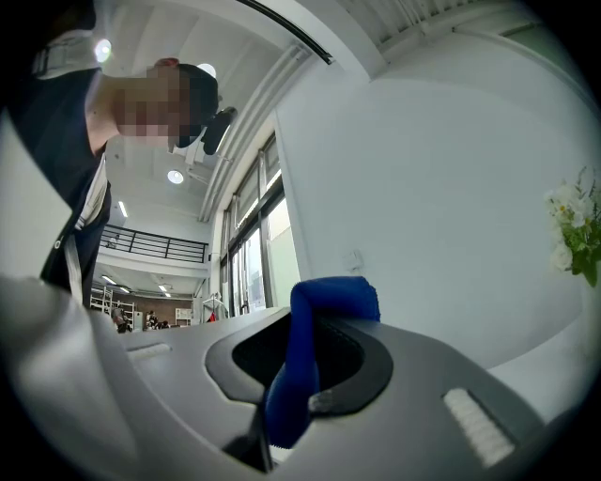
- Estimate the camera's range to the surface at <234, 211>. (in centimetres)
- 360.8cm or so.
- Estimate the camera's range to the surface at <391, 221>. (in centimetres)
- 54.2cm or so.
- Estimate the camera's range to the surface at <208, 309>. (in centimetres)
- 235.4cm or so.
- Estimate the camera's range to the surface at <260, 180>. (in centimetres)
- 238.4cm or so.
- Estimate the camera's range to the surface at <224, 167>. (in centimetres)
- 331.7cm or so.
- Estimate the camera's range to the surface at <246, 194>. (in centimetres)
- 341.7cm or so.
